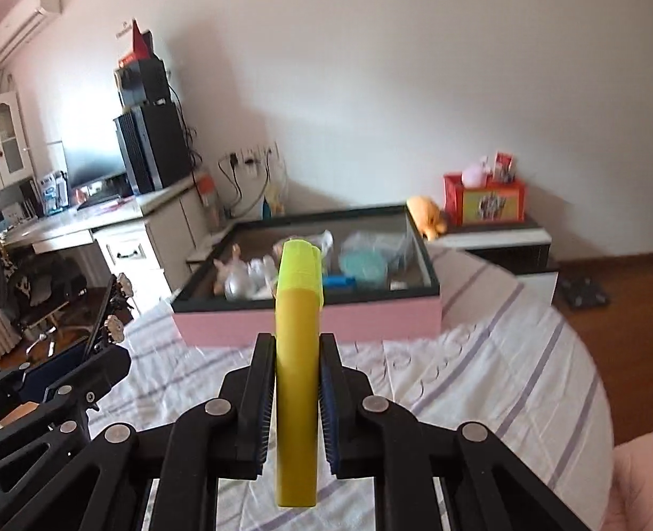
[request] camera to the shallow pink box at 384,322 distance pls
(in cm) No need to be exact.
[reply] 31 centimetres
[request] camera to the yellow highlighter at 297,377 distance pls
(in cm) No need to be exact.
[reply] 10 centimetres
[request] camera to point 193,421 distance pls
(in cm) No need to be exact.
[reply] 7 centimetres
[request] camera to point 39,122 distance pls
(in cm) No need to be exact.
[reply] 142 centimetres
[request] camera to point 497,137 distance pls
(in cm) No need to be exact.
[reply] 125 centimetres
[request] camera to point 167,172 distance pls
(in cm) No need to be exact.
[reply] 123 centimetres
